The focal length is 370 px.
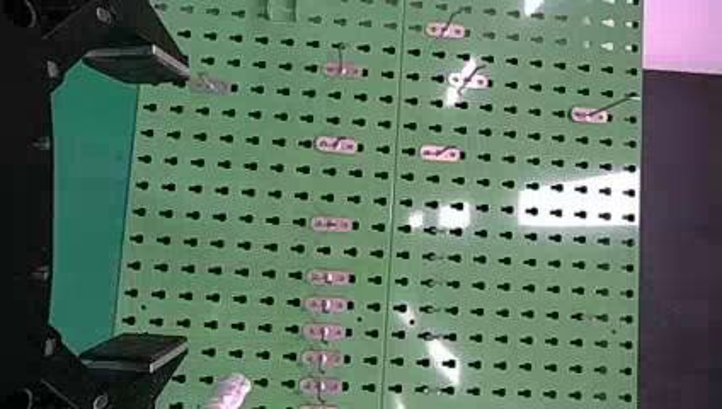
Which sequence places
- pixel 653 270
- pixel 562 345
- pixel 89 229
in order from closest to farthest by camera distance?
pixel 89 229 < pixel 562 345 < pixel 653 270

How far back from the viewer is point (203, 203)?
685 millimetres

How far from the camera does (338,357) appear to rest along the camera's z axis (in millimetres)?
680

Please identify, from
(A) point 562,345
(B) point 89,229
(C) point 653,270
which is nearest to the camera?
(B) point 89,229

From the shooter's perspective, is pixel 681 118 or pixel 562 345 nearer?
pixel 562 345

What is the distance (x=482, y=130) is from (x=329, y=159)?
0.31 metres

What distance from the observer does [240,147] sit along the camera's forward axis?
0.69 metres

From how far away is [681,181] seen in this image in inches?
31.51

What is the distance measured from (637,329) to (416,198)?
504 mm

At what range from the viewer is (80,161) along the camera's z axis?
54.9cm

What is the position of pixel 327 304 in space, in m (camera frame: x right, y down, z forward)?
(-0.060, 0.181, 0.684)

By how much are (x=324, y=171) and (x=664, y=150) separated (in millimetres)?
748

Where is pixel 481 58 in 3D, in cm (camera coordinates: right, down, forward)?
(24.2, -29.6, 73.0)

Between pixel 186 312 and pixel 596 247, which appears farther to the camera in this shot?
pixel 596 247

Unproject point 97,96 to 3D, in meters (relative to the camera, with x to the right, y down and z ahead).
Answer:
(-0.414, -0.175, 0.575)

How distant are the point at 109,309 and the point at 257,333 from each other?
264mm

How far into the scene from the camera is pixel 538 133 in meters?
0.73

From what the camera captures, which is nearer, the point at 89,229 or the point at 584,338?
the point at 89,229

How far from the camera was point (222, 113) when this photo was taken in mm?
698

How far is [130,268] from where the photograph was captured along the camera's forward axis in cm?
67.2

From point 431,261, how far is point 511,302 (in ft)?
0.57

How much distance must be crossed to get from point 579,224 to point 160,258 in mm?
803

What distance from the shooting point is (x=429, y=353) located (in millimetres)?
689
